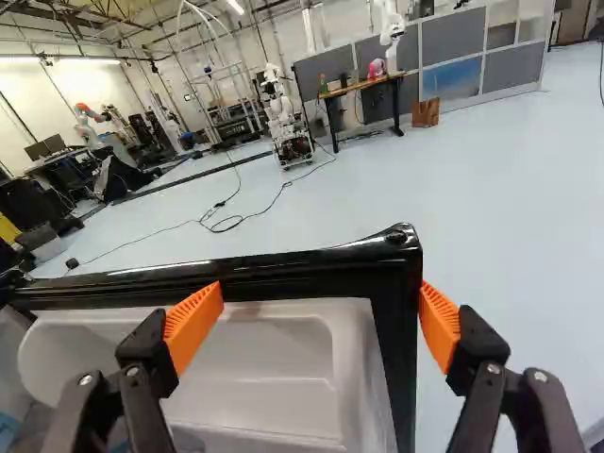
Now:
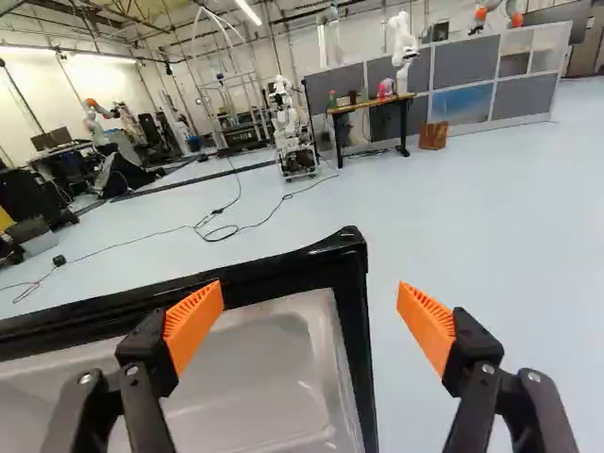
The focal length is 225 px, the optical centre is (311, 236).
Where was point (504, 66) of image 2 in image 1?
[492, 38]
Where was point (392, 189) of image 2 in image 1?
[388, 168]
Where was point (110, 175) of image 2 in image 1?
[109, 178]
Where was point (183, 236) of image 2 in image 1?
[190, 230]
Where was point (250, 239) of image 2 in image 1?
[256, 226]
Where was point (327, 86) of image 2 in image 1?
[316, 71]
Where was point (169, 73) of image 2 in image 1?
[155, 71]
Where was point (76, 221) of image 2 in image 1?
[82, 226]
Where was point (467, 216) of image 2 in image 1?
[462, 187]
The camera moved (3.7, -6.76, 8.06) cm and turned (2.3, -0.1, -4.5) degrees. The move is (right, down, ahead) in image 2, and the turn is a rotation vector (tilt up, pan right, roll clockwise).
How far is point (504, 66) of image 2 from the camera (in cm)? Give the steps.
Same point in image 1: (492, 38)
Lens distortion: too large to triangulate
Depth: about 288.4 cm
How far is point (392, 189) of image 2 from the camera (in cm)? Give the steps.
Same point in image 1: (388, 168)
Lens distortion: small
Corrected for the turn = (388, 168) rotated by (-2.3, 0.1, 4.5) degrees = (392, 184)
Parallax in y = 184 - 189 = -5 px, too small to triangulate
Depth: about 223.7 cm
